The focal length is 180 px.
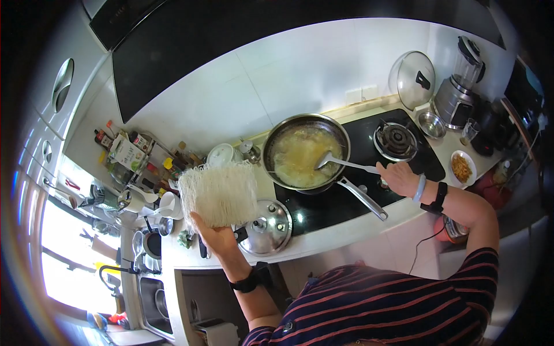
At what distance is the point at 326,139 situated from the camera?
67.8 centimetres

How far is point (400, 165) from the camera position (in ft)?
1.234

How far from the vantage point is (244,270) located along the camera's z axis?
1.111ft

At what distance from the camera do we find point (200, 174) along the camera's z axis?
37.1 centimetres

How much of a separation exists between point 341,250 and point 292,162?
0.817 metres

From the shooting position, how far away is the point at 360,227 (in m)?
0.577

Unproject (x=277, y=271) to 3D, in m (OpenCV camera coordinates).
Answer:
(-0.050, 0.791, 1.224)

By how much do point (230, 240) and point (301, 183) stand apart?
1.108 ft

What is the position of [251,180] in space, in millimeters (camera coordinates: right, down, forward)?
(-79, 26, 434)

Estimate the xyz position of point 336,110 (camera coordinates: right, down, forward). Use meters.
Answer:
(0.251, -0.286, 0.787)

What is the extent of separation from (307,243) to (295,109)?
570 millimetres

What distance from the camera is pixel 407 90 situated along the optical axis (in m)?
0.657

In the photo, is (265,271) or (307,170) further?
(307,170)

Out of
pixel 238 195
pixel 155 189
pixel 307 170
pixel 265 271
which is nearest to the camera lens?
pixel 265 271

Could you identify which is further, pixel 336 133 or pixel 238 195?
pixel 336 133

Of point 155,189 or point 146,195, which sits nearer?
point 146,195

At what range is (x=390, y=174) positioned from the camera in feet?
1.298

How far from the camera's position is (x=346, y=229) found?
58.3cm

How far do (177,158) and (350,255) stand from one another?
1.237 m

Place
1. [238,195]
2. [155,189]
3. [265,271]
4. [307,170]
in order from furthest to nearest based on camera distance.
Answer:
[155,189]
[307,170]
[238,195]
[265,271]

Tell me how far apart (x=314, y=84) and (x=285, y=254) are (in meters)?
0.688

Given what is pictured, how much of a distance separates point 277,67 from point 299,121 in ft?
0.789

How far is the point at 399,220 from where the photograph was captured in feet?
1.852
